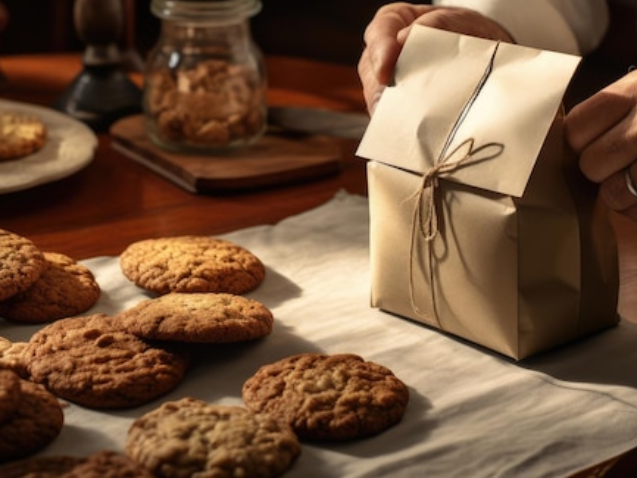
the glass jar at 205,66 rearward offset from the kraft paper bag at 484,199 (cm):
35
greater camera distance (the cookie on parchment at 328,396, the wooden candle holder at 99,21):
wooden candle holder
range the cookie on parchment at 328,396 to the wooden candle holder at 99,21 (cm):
57
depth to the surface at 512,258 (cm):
120
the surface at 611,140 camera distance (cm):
119
